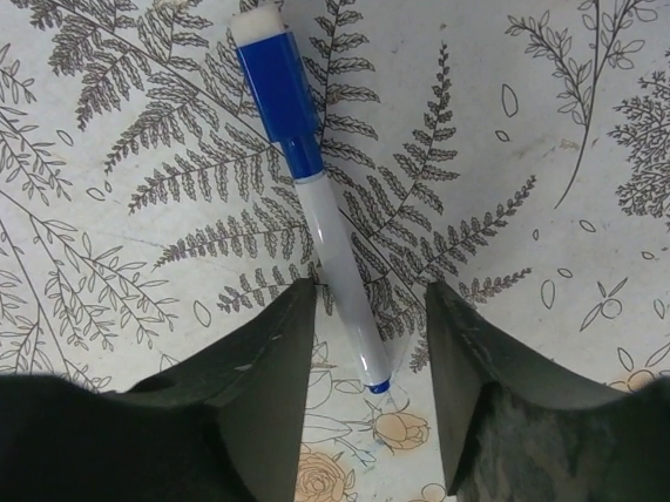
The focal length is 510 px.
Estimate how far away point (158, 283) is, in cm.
15.3
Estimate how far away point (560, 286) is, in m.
0.153
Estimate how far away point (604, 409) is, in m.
0.041
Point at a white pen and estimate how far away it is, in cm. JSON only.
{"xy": [266, 43], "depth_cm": 11.6}
